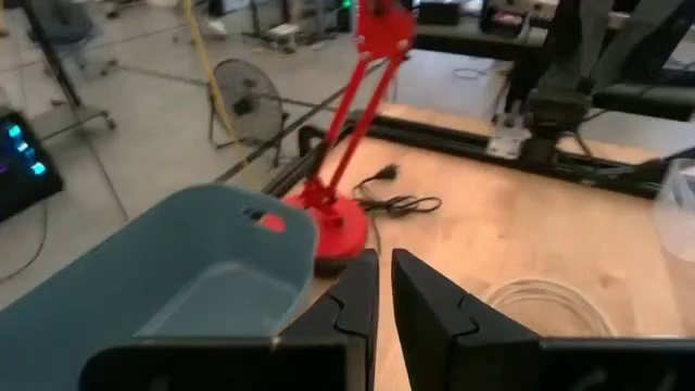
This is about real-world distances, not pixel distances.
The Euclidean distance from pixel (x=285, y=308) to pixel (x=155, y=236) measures 6.3 inches.
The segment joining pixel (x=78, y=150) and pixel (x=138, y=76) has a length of 59.5 inches.
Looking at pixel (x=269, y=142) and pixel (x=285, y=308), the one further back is pixel (x=269, y=142).
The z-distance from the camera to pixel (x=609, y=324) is 13.1 inches.
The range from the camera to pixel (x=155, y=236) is 14.4 inches.
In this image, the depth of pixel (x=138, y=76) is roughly 141.9 inches.
